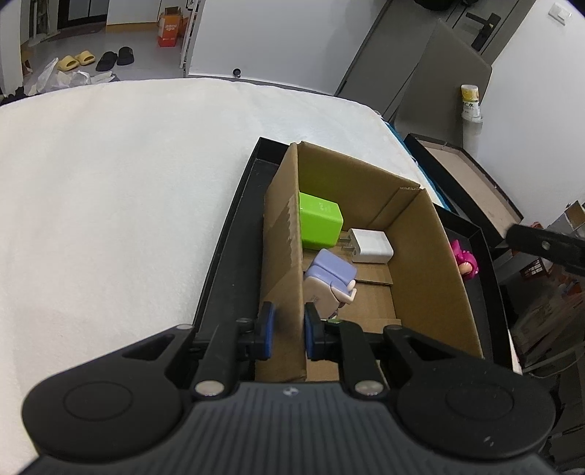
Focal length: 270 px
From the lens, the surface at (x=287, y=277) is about 16.1 centimeters away.
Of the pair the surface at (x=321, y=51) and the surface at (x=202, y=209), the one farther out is the surface at (x=321, y=51).
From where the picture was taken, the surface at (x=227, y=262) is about 25.4 centimeters away.
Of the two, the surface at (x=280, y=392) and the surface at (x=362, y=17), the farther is the surface at (x=362, y=17).
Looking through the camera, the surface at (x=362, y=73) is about 131.5 centimeters away.
